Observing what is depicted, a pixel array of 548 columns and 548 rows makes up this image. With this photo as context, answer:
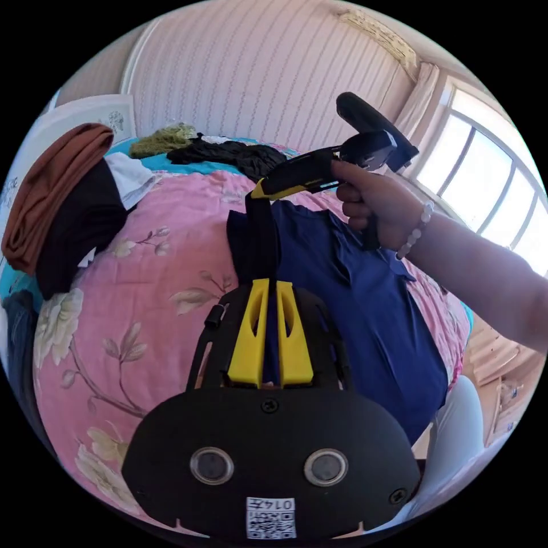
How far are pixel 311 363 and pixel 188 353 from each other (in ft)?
0.443

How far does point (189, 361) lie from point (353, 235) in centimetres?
44.4

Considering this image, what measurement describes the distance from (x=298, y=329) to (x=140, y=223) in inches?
12.67

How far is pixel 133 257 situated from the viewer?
0.185 m

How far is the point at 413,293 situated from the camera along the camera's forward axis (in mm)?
345

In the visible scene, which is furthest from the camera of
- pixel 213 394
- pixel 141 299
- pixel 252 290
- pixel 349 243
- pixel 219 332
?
pixel 349 243

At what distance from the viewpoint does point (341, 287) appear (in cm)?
26.7

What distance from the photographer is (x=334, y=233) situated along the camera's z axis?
0.374 m

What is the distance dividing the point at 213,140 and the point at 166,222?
31.91 inches

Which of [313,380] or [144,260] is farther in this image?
[144,260]

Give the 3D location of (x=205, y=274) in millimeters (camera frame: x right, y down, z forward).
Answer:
(-95, -7, 206)

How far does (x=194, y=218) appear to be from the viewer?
263mm

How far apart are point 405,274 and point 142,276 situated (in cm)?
59.3

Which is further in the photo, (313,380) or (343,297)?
(343,297)

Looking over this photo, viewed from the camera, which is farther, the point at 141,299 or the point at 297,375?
the point at 141,299

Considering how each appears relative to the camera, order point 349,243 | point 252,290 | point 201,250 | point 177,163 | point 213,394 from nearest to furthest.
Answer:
1. point 213,394
2. point 252,290
3. point 201,250
4. point 349,243
5. point 177,163

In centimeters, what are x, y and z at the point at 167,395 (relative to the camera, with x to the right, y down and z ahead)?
(-10.3, 11.1, 10.8)

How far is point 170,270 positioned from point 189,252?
0.042 meters

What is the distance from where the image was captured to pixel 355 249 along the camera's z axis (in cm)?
36.5

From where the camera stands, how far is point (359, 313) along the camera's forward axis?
245 millimetres

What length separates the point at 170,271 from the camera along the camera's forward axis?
194mm

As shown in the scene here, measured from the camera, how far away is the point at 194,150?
459 mm

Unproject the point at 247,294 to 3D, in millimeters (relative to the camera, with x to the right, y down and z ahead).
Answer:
(-18, 9, 104)
